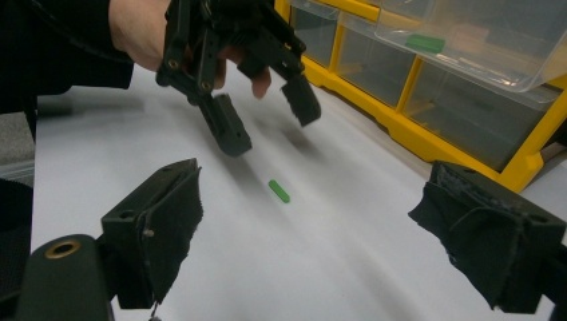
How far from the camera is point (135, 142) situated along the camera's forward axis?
0.29m

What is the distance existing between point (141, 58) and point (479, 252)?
0.967ft

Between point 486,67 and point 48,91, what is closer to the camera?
point 486,67

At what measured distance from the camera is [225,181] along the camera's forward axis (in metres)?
0.26

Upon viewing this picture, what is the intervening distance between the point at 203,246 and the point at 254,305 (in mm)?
56

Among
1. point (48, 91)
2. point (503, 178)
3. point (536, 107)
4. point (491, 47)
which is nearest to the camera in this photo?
point (491, 47)

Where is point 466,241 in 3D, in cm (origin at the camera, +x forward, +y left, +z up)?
(7.9, -5.0, -2.2)

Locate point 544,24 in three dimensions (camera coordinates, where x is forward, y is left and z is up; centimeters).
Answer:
(15.2, -13.8, 7.1)

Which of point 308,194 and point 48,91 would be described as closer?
point 308,194

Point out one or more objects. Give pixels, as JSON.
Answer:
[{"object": "clear drawer", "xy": [468, 36]}]

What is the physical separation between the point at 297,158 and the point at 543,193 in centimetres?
24.0

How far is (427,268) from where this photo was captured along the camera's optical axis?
20.6 cm

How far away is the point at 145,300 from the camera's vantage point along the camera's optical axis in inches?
2.68

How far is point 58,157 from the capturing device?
26.7 cm

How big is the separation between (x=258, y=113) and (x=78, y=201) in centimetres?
20.3

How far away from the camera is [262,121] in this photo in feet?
1.12

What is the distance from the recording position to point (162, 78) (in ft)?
0.61

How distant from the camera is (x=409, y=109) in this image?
0.32 metres
